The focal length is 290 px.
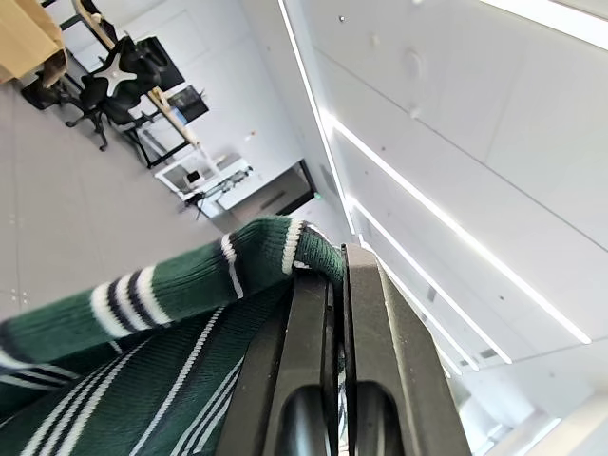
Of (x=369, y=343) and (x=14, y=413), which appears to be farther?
(x=14, y=413)

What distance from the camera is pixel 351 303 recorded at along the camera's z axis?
66mm

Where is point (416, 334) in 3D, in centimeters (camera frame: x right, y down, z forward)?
(2.2, 1.9, 6.1)

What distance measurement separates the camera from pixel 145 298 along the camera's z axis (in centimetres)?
7.7

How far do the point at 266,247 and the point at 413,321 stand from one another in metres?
0.041

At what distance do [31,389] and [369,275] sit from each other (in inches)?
4.10

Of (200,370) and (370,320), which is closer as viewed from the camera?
(370,320)

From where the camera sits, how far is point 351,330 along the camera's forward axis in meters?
0.061

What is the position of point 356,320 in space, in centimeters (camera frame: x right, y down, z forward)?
(0.9, 1.7, 6.2)

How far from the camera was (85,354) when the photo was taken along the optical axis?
8.4 centimetres

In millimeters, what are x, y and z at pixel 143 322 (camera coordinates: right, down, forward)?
(-46, 21, 78)

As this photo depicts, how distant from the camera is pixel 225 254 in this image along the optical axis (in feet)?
0.260

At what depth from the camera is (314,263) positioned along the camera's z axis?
0.078m

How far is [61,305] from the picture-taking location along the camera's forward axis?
0.078 metres

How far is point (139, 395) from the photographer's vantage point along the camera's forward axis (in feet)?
0.273

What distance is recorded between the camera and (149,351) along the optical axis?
0.279 ft

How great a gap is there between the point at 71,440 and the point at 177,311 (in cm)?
4.8

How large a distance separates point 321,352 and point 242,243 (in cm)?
3.7
